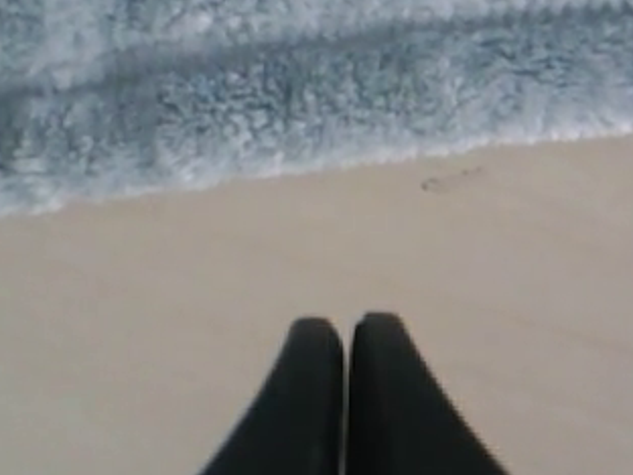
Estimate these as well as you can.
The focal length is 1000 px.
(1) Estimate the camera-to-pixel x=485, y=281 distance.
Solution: 16 centimetres
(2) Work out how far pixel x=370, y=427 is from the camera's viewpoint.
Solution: 9 centimetres
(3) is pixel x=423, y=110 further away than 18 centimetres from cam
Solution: No
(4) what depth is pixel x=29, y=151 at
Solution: 15 centimetres
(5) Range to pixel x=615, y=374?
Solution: 16 centimetres
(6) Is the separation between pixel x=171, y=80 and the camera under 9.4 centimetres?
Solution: No
